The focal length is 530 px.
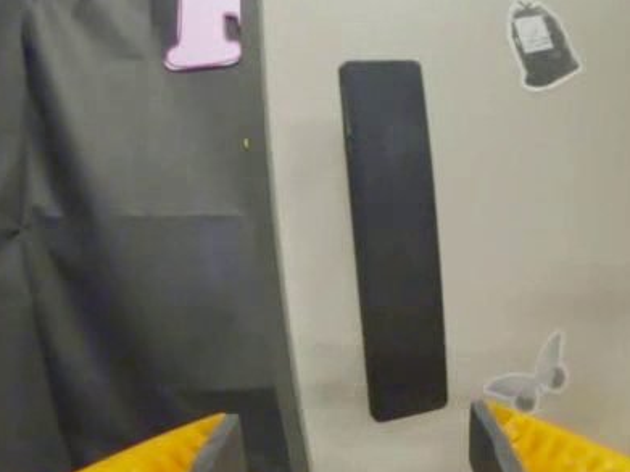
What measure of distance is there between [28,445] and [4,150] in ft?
2.502

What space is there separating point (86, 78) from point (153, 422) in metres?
0.883

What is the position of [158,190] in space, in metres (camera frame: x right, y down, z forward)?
(-0.329, -0.099, 1.045)

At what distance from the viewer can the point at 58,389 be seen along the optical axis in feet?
3.243

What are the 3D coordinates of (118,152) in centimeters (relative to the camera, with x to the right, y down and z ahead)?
(-42.9, -19.3, 105.0)

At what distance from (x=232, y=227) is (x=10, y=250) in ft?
1.696

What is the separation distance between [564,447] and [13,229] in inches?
45.83

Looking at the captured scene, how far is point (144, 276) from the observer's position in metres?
1.010

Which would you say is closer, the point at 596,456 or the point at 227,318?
the point at 596,456

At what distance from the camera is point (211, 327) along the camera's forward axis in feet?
3.288

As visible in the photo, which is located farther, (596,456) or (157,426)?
(157,426)

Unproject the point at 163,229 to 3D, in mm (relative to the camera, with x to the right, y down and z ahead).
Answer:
(-308, -7, 1023)

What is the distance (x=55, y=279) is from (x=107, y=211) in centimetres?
20.4

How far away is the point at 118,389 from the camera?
3.249 ft

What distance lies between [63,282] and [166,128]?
0.443 m

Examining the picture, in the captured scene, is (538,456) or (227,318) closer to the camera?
(538,456)

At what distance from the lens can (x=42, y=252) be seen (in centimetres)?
100.6

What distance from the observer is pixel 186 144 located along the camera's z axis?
1.065m

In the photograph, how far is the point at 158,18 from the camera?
108.9cm

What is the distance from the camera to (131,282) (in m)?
1.008

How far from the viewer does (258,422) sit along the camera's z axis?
98.8cm
